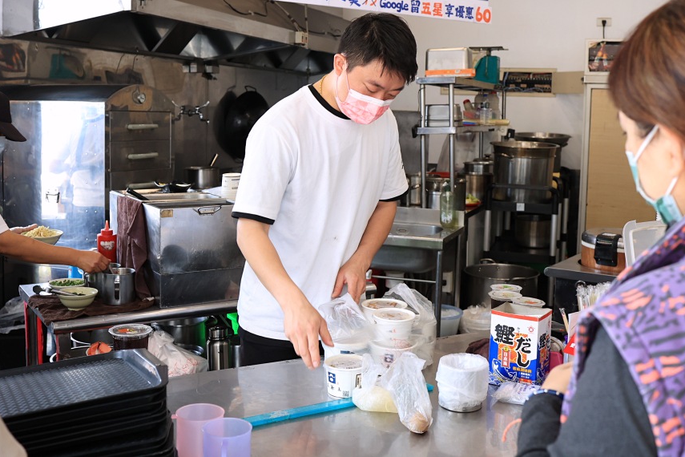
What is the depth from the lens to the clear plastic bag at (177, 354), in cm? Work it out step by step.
Edges: (151, 334), (205, 370)
Real size across the view ≈ 26.9 cm
Size in the image = √((205 - 151)² + (370 - 334)²) = 65 px
Focal length ≈ 700 px
Distance = focal length × real size / size in the image = 700 × 26.9 / 65 = 289.7 cm
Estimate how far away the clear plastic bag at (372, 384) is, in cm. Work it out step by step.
Edges: (369, 354), (369, 412)
Real size across the view ≈ 13.1 cm
Size in the image = 412 - 354 = 58 px
Distance = focal length × real size / size in the image = 700 × 13.1 / 58 = 158.1 cm
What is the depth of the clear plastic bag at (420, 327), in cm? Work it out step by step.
Edges: (392, 286), (432, 363)
Real size across the view ≈ 23.4 cm
Size in the image = √((432 - 392)² + (363 - 286)²) = 87 px
Distance = focal length × real size / size in the image = 700 × 23.4 / 87 = 188.3 cm
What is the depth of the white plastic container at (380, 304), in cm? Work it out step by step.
Edges: (365, 318), (405, 302)
Real size across the view ≈ 11.6 cm
Size in the image = √((405 - 365)² + (318 - 302)²) = 43 px
Distance = focal length × real size / size in the image = 700 × 11.6 / 43 = 188.8 cm
